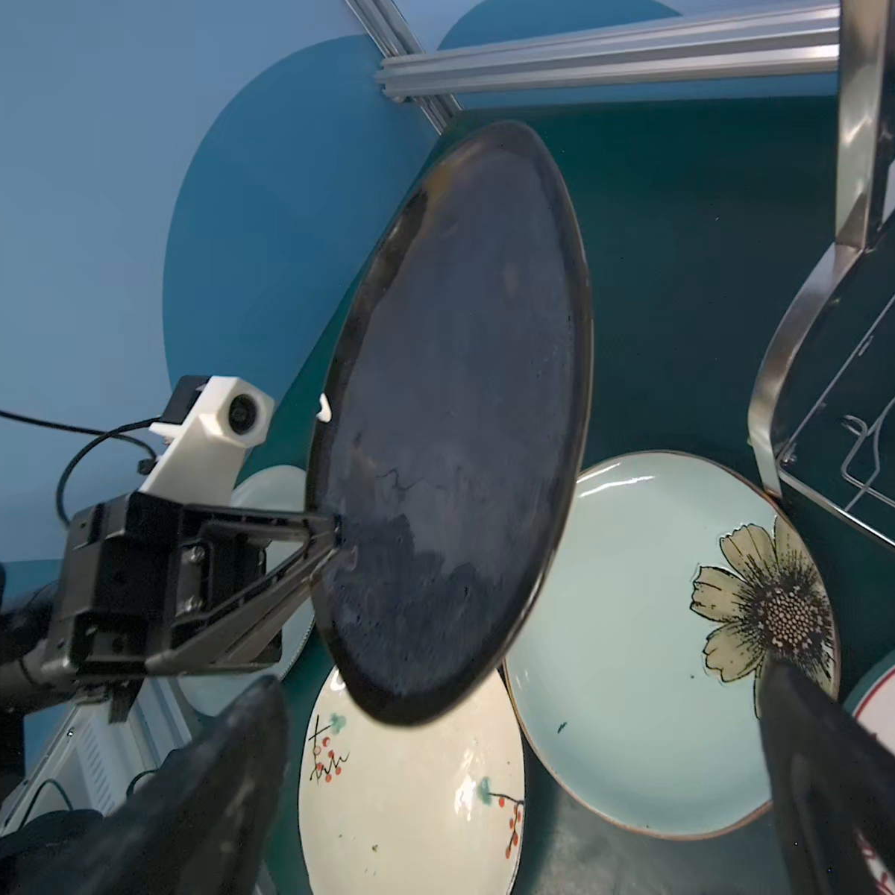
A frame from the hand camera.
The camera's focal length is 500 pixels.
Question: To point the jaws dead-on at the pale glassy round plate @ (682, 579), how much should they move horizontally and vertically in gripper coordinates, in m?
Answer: 0.112 m to the right / 0.145 m down

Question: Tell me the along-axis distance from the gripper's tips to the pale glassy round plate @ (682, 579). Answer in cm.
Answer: 17.5 cm

